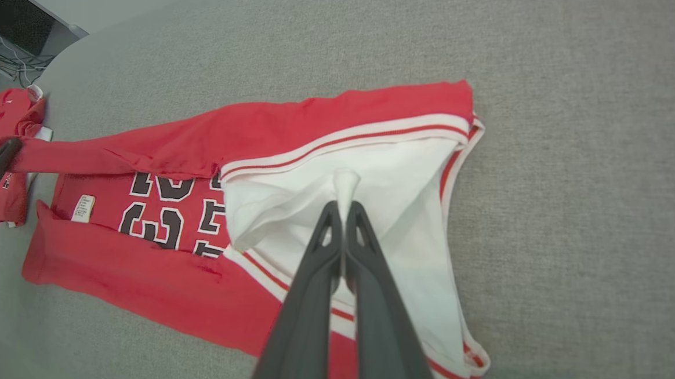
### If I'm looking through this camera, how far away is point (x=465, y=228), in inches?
~6.2in

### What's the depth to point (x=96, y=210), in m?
~0.276m

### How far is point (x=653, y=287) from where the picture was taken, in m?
~0.121m

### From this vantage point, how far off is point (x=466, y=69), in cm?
~18.4cm

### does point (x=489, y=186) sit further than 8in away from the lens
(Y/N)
N

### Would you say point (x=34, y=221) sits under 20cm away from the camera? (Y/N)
N

